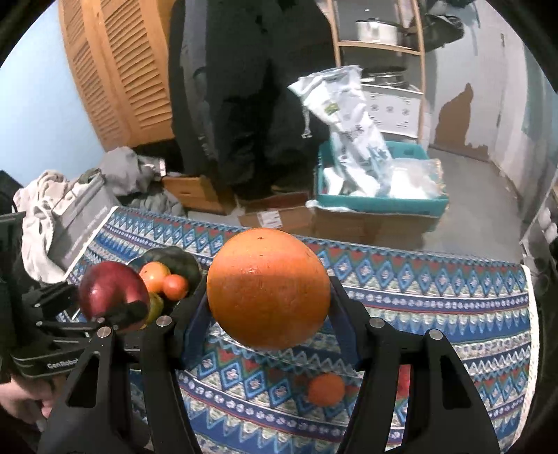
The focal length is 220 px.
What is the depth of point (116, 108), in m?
0.693
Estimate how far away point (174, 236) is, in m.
0.449
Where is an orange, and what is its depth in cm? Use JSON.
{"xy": [269, 288], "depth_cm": 8.7}
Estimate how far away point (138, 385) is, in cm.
22.6
